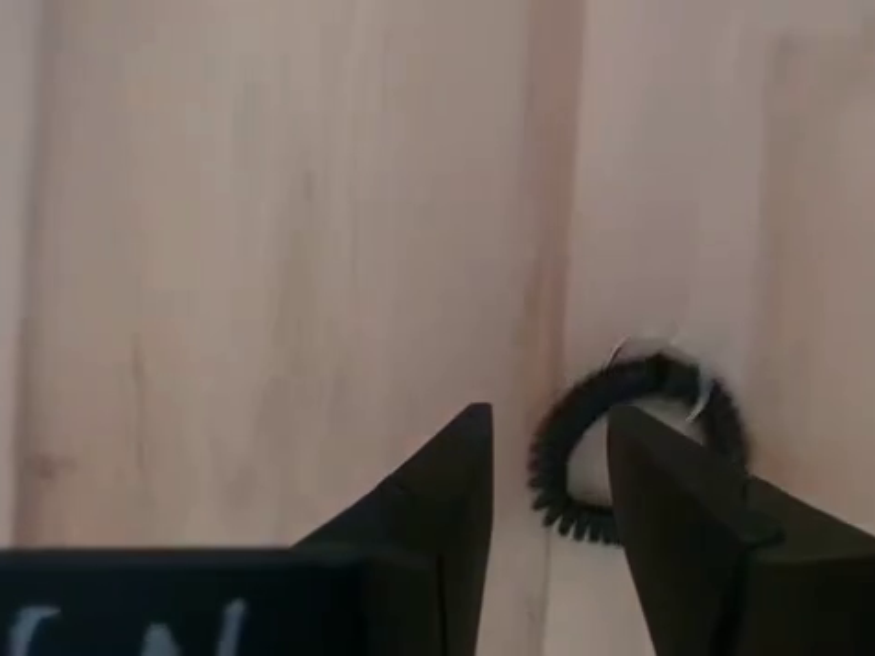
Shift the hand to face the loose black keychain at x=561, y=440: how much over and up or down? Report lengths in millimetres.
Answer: right 5, down 22
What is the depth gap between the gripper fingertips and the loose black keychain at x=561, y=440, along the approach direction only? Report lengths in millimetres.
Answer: 34
